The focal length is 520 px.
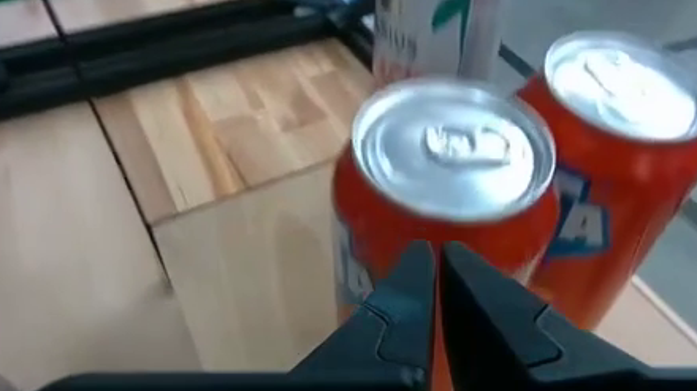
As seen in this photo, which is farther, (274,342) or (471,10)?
(274,342)

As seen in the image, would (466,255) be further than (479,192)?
No

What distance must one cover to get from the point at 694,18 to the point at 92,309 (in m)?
2.703

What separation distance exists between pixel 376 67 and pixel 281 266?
0.348 ft

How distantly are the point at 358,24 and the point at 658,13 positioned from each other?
7.739ft

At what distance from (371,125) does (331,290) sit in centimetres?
12.5

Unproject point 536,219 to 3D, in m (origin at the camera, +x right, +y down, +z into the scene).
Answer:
(0.048, 0.006, 0.126)

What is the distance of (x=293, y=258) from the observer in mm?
259

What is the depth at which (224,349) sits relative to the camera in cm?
22.9

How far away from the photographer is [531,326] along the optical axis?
67mm

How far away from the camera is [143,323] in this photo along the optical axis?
0.287m

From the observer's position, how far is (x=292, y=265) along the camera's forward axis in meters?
0.257

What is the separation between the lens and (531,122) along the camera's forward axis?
140 mm

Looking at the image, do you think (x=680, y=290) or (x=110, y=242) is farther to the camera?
(x=680, y=290)

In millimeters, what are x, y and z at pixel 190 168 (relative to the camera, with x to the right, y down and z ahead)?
(-107, -19, 366)

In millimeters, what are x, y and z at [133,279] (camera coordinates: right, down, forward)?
(-121, 47, 306)

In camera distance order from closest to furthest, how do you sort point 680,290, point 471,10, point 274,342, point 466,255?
point 466,255
point 471,10
point 274,342
point 680,290

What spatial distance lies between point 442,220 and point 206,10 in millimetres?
421

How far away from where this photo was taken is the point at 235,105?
413mm

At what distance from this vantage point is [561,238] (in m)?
0.165

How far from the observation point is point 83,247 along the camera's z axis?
12.66 inches

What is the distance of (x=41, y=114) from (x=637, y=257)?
41.2 cm

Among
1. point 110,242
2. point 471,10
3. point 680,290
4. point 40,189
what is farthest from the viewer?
point 680,290
